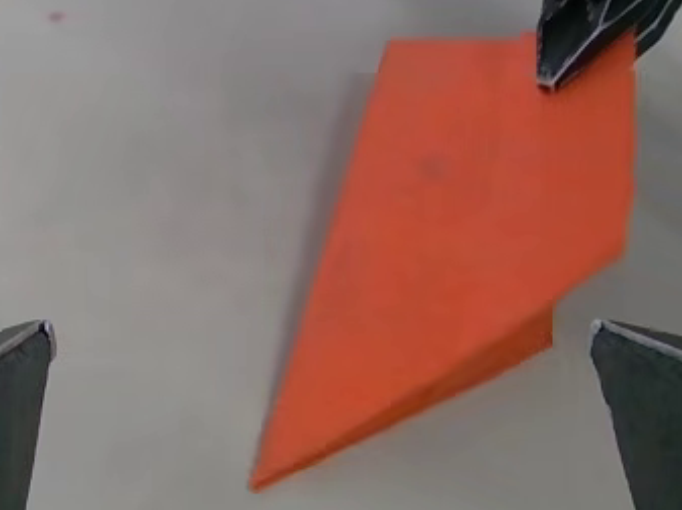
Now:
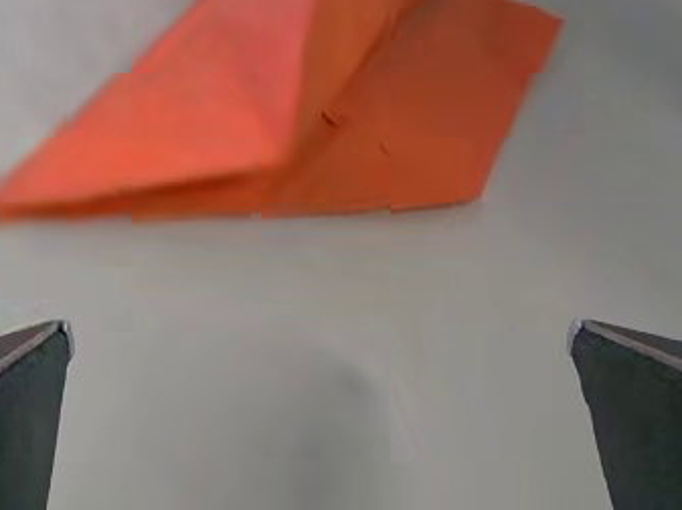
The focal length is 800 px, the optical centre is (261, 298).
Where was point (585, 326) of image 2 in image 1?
on the gripper
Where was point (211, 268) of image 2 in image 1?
[414, 460]
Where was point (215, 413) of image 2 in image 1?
out of view
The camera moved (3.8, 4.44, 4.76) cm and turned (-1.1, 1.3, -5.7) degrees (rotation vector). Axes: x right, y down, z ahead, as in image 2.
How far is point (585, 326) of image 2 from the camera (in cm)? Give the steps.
Same point in image 1: it moves with the camera, so can't triangulate
Depth by eye ≈ 10.0 cm
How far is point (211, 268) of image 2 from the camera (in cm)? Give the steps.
Same point in image 1: (414, 460)
Lens distortion: small
With the camera's turn undone = (414, 460) rotated by (1.1, -1.3, 5.7) degrees = (379, 457)
Shift in y = 457 − 268 = 189 px
Pixels from centre = 457 − 298 = 159 px
Depth = (focal length × move down − pixels from centre × move ahead) / shift = (800 × 4.44 − 159 × 4.76) / 189 = (3552 − 756.84) / 189 = 2795.16 / 189 = 14.8 cm
